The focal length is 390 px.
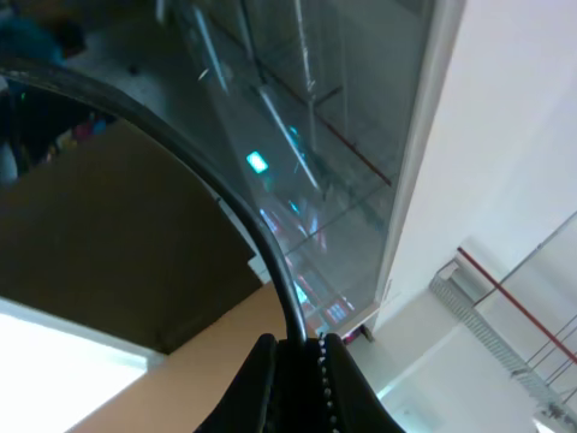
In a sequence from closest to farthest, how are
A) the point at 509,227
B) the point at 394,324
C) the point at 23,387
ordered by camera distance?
the point at 23,387, the point at 509,227, the point at 394,324

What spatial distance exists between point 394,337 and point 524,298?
103.0 cm

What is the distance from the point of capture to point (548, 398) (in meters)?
2.56

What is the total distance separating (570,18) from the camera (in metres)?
1.00

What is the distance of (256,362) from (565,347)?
3045mm

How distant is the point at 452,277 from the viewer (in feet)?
10.09

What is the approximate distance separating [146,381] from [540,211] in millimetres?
2067

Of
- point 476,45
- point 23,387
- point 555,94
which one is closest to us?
point 23,387

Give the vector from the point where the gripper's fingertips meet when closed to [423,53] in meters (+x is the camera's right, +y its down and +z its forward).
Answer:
(0.285, -0.379, 0.721)

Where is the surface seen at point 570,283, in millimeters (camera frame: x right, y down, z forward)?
(1741, 412, 2334)

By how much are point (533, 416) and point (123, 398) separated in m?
2.95

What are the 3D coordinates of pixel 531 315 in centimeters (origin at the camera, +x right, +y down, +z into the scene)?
(160.2, 65.3, 249.9)

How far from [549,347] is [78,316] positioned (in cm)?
281.1

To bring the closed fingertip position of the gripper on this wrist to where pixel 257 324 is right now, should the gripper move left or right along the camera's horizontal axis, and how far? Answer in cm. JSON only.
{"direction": "left", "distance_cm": 8.2}

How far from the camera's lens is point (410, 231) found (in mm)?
1653

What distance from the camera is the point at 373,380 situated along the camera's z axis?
305.4 centimetres

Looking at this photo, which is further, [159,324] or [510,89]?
[510,89]

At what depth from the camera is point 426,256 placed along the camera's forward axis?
7.419 feet

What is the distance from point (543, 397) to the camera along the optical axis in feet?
8.55

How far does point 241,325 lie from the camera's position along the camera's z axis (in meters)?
1.04

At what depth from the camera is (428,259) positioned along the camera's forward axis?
2376mm

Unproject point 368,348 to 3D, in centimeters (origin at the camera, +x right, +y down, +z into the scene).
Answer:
(65.2, 107.1, 315.5)

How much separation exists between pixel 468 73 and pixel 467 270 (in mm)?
2293

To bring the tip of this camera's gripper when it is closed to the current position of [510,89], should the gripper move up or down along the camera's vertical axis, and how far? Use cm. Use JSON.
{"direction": "up", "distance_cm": 40.7}

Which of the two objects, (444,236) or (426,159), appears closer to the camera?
(426,159)

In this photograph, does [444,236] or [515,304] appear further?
[515,304]

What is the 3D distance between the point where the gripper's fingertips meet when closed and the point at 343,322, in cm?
267.9
